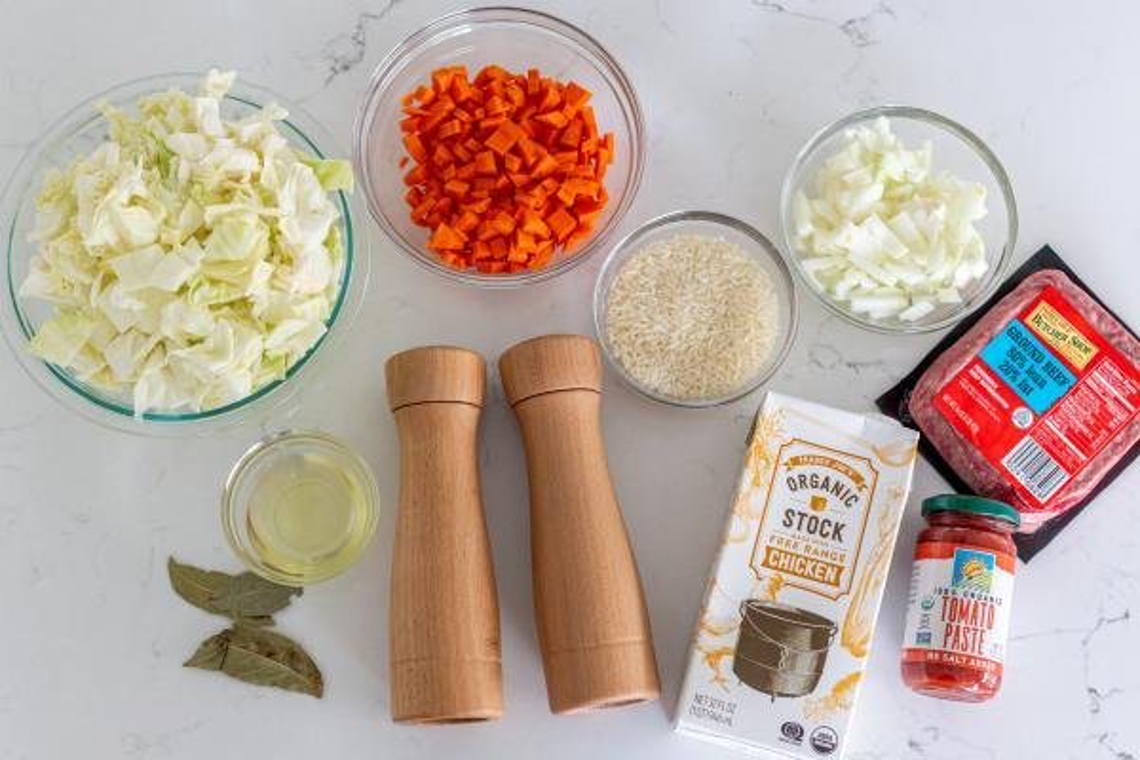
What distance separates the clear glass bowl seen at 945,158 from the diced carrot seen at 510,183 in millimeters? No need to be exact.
The clear glass bowl seen at 945,158 and the diced carrot seen at 510,183 are 278 millimetres apart.
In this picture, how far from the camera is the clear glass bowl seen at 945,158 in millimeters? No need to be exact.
The distance between the lens and the clear glass bowl seen at 945,158 is 1095 millimetres.
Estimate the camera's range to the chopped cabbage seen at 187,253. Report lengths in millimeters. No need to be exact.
The distance between the lens and the chopped cabbage seen at 187,253 is 935 millimetres.
